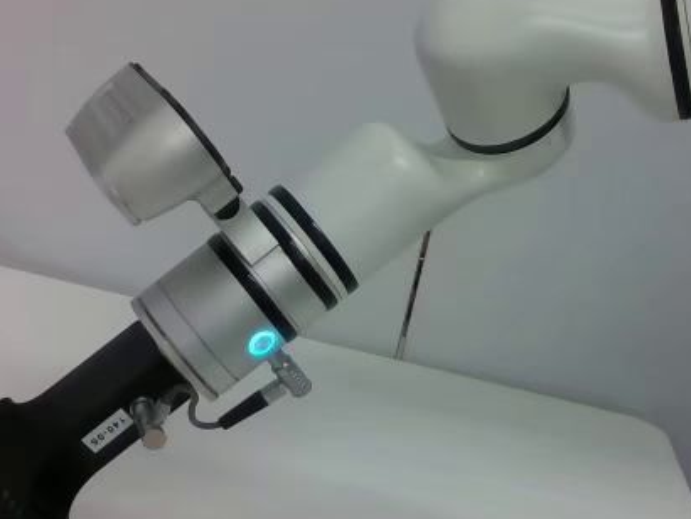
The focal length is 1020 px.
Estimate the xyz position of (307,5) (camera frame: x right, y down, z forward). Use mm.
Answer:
(-28, -188, 777)

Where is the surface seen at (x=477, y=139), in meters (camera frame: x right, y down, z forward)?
(0.056, -0.051, 0.434)

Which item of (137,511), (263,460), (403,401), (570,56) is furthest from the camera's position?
(403,401)

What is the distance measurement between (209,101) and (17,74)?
0.150 metres

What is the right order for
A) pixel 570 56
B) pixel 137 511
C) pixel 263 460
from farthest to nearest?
pixel 263 460 → pixel 137 511 → pixel 570 56

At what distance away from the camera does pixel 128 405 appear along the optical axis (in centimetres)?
42.0

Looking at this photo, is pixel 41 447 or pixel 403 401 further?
pixel 403 401

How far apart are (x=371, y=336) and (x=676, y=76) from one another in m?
0.457

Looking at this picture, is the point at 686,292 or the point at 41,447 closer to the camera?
the point at 41,447

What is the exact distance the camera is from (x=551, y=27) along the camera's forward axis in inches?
15.86

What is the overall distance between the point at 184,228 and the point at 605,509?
0.391m

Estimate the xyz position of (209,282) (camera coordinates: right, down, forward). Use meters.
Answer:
(-0.056, 0.009, 0.424)

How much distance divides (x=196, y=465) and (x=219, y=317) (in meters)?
0.197

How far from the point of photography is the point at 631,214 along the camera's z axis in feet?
2.562

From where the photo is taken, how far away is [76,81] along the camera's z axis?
80.9cm

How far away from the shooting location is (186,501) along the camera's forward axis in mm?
549

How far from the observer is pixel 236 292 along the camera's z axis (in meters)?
0.422

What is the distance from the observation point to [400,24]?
2.535ft

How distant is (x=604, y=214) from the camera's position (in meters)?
0.783

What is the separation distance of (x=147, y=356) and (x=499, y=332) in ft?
1.441

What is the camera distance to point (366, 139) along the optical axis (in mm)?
442

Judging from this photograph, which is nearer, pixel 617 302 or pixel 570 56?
pixel 570 56

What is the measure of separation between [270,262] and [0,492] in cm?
13.9
